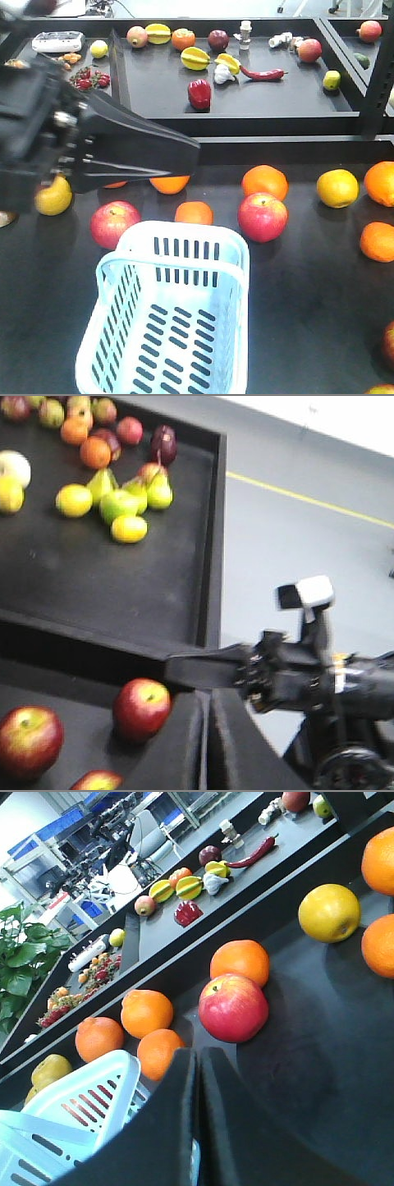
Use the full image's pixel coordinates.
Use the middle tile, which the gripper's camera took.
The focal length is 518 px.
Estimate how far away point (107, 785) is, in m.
0.542
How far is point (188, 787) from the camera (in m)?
0.078
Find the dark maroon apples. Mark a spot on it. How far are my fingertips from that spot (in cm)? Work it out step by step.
Where the fingertips would meet: at (208, 727), depth: about 12.0 cm
Dark maroon apples: at (29, 739), depth: about 56.6 cm
Ahead = object depth - fingertip depth = 56.6 - 12.0 = 44.6 cm
Right of the fingertips: about -19.2 cm
Down from the fingertips: about 12.4 cm
Distance = sqrt(ahead^2 + right^2 + down^2) = sqrt(44.6^2 + (-19.2)^2 + 12.4^2) = 50.1 cm
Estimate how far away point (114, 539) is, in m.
1.095
